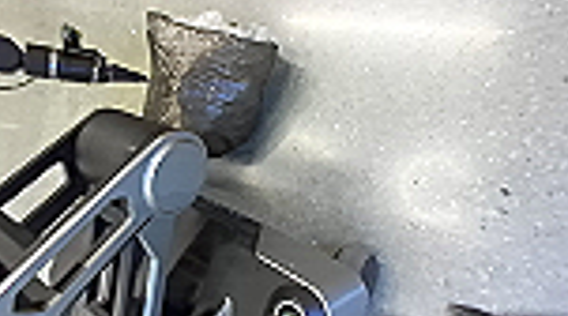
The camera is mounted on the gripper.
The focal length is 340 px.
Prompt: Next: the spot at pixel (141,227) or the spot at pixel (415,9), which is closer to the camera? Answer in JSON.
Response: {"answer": "spot at pixel (141,227)"}

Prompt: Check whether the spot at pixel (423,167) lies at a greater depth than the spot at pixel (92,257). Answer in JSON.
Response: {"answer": true}

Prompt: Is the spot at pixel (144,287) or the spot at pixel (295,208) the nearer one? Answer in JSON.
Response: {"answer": "spot at pixel (144,287)"}

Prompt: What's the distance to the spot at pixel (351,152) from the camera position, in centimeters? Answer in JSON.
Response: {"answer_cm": 74.7}

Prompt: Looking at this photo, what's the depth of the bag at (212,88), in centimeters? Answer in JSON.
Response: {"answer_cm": 71.7}

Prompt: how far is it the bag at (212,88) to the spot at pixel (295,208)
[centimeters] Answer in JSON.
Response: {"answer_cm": 33.0}

